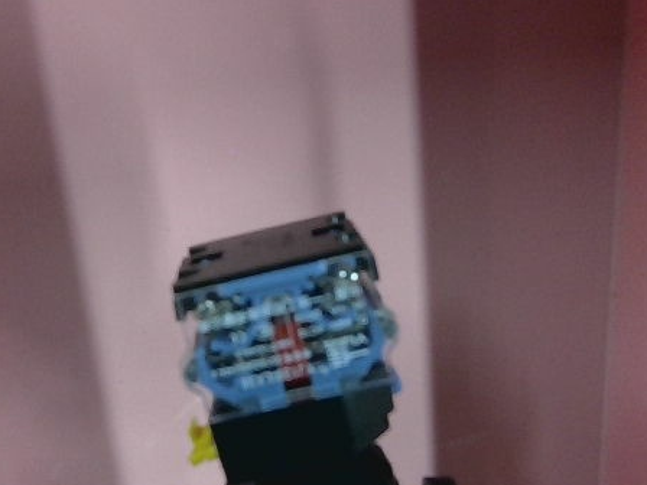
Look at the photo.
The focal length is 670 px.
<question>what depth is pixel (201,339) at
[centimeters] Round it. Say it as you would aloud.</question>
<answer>eleven centimetres</answer>
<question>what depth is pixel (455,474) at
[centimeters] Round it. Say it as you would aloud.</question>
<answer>twenty-two centimetres</answer>
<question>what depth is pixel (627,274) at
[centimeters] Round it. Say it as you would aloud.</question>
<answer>twenty-one centimetres</answer>
